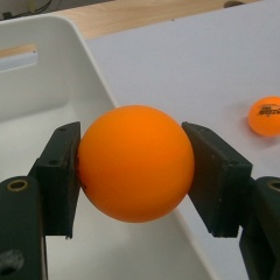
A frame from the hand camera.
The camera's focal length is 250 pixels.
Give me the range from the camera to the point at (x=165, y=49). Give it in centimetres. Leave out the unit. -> 33.8
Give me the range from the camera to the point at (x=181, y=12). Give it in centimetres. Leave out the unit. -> 42.7
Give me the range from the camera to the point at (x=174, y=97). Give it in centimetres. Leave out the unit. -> 29.6
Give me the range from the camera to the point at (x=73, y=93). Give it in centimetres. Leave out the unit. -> 24.5
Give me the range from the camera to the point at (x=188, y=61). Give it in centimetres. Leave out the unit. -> 33.2
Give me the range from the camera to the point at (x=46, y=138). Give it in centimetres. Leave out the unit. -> 23.6
